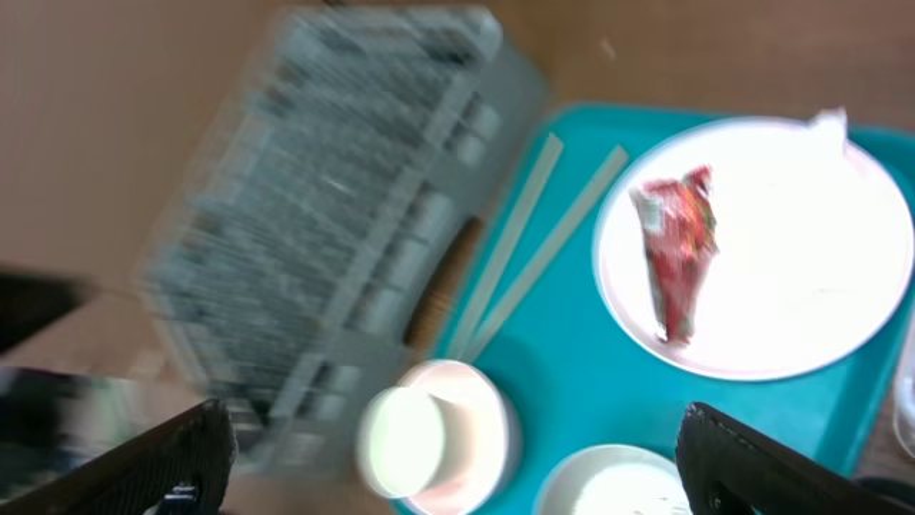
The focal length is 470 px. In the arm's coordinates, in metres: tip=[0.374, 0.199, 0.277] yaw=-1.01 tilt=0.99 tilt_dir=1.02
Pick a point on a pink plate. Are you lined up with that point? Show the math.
Pink plate: pixel (449, 379)
Spot straight below the gripper: (691, 453)
Error right in the image ~ -0.171 m
Error up in the image ~ 0.058 m
Image right, in the arm's axes = (cos(yaw), sin(yaw)) = (cos(-1.01), sin(-1.01)) = (0.532, -0.847)
Image up, in the arm's axes = (-sin(yaw), cos(yaw)) = (0.847, 0.532)
Move = error right * image right + error up * image up = -0.171 * (0.532, -0.847) + 0.058 * (0.847, 0.532) = (-0.042, 0.176) m
Target = tip + move = (0.374, 0.199) + (-0.042, 0.176) = (0.332, 0.375) m
Length of the move = sqrt((-0.042)**2 + 0.176**2) = 0.181 m
Lined up (within 0.02 m)? 0.181 >= 0.02, so no
